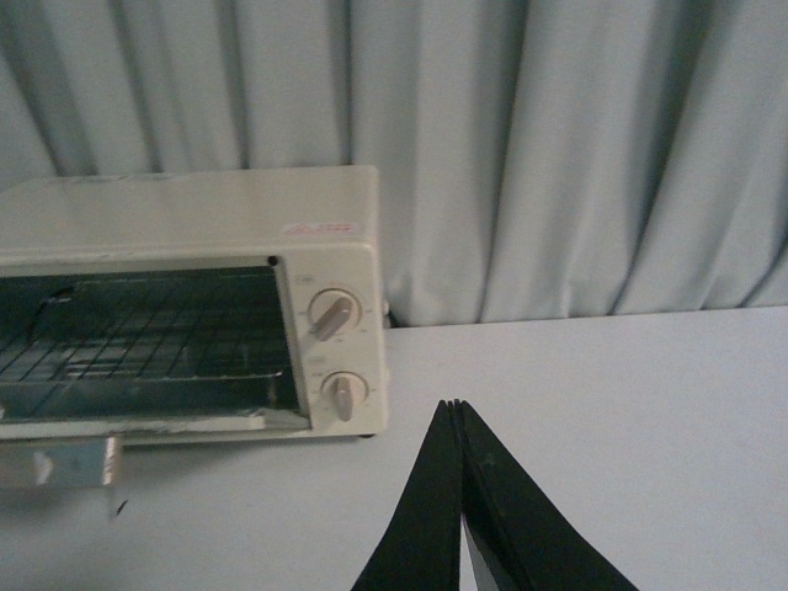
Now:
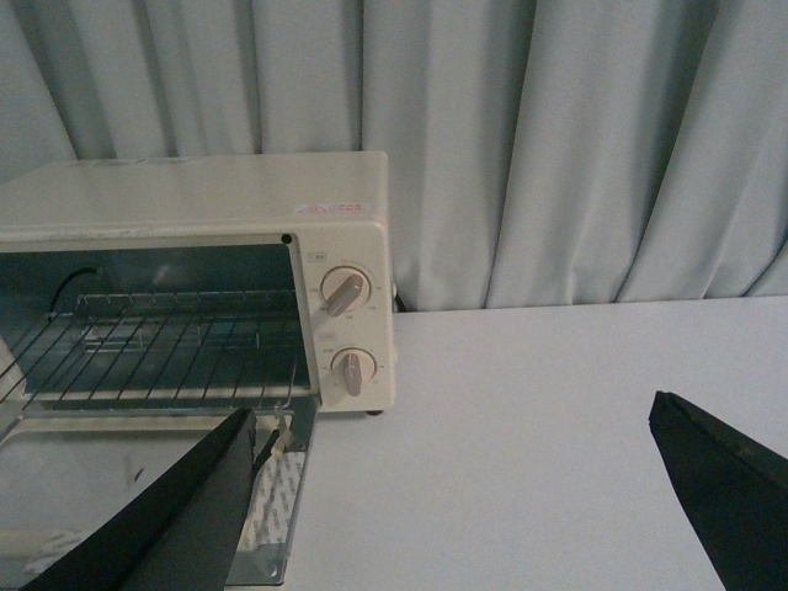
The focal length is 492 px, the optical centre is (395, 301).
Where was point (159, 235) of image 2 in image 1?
[139, 259]
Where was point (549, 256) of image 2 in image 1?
[544, 269]
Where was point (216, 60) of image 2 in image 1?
[199, 74]
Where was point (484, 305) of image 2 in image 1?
[478, 320]
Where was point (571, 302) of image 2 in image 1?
[567, 315]
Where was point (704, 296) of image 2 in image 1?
[701, 307]
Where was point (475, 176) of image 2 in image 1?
[468, 189]
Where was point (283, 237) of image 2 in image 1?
[270, 259]
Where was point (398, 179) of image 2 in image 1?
[389, 192]
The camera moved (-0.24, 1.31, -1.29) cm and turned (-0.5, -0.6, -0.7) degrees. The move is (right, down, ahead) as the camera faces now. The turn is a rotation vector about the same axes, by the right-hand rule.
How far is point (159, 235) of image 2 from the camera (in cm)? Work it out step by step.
Match in image 1: (139, 259)
Lens distortion: small
Without the rotation = (139, 259) rotated by (0.5, 0.6, 0.7) degrees = (146, 252)
Disparity in y = 252 - 235 = 17 px
Pixels from centre = 252 - 301 = -49 px
Depth = (focal length · move down - pixels from centre · move ahead) / disparity = (492 · 1.31 - (-49) · (-1.29)) / 17 = (644.52 - 63.21) / 17 = 581.31 / 17 = 34.2 cm
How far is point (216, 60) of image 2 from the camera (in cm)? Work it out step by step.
Match in image 1: (199, 74)
Lens distortion: small
Without the rotation = (199, 74) rotated by (0.5, 0.6, 0.7) degrees = (207, 67)
Disparity in x = 207 - 216 = -9 px, too small to triangulate
Depth by eye ≈ 45.5 cm
